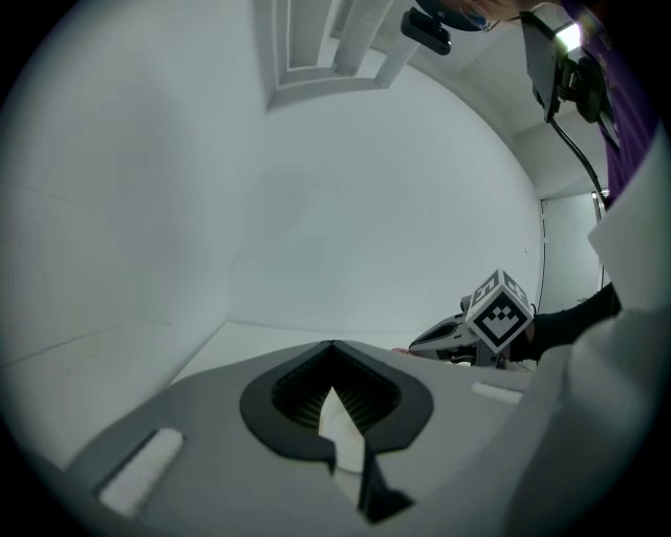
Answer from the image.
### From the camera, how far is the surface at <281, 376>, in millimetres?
about 63 millimetres

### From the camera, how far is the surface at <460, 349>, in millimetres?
about 191 millimetres

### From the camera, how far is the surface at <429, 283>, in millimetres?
about 651 millimetres

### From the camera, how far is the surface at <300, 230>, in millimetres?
about 529 millimetres

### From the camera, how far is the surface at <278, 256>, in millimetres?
about 517 millimetres

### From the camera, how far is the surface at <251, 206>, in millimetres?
about 487 millimetres

